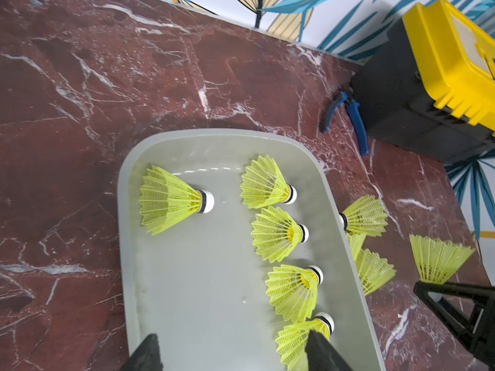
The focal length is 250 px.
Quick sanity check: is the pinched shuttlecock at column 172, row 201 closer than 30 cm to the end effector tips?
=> Yes.
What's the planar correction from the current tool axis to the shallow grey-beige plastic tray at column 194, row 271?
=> 4.5 cm left, 10.1 cm down.
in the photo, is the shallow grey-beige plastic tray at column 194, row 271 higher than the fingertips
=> Yes.
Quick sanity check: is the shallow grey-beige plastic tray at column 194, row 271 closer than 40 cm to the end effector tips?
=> Yes.
